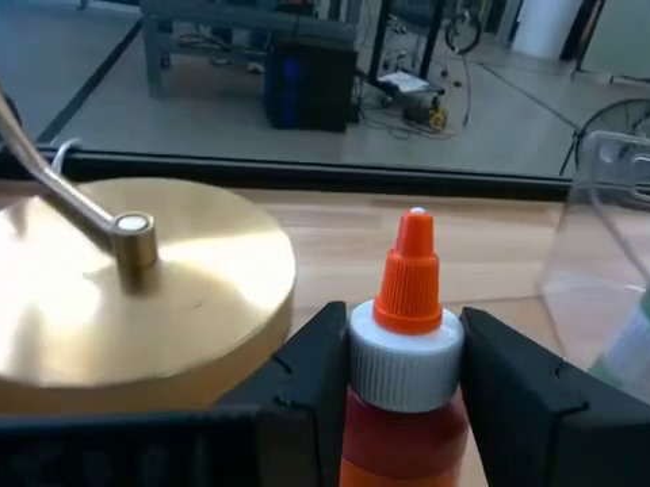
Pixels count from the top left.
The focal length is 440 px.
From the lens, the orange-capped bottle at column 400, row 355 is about 9 centimetres away.
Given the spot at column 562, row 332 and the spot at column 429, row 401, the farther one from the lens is the spot at column 562, row 332.
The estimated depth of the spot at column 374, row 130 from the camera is 276 centimetres.
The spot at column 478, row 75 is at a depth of 379 centimetres.
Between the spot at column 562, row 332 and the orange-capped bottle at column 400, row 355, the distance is 22 centimetres.
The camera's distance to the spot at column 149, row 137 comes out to 226 centimetres.
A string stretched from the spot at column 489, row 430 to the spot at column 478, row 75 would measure 423 centimetres.
